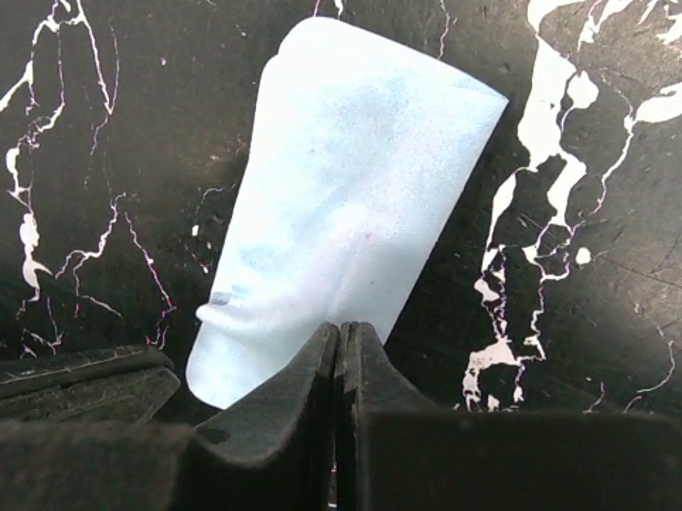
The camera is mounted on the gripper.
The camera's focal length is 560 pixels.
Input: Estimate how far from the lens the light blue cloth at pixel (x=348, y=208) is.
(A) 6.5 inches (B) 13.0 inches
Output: (A) 6.5 inches
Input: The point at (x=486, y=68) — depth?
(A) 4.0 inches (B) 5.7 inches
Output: (B) 5.7 inches
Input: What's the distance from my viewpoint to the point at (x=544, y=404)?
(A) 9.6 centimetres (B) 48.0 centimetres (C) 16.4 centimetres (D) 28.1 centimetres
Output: (C) 16.4 centimetres
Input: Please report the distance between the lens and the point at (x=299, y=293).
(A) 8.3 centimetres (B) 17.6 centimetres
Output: (B) 17.6 centimetres
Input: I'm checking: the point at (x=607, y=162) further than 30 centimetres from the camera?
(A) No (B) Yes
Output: (A) No
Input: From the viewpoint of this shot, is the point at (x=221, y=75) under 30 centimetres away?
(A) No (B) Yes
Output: (B) Yes
